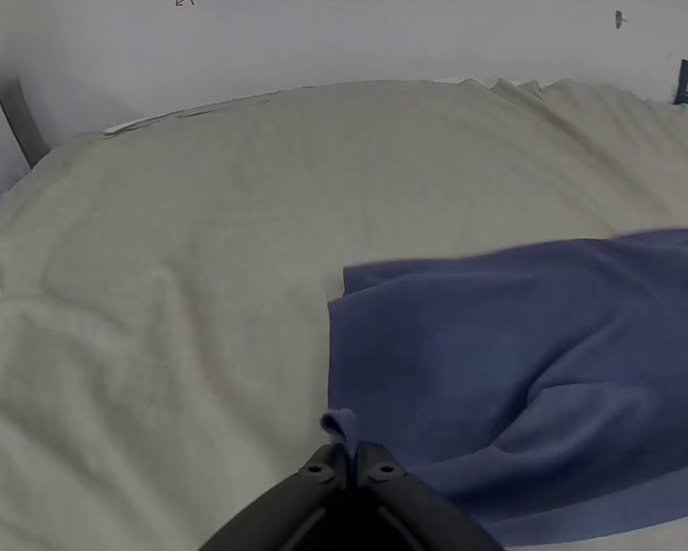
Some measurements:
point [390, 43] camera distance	70.6 centimeters
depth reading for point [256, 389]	23.0 centimeters
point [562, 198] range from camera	34.3 centimeters
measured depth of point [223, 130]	58.1 centimeters
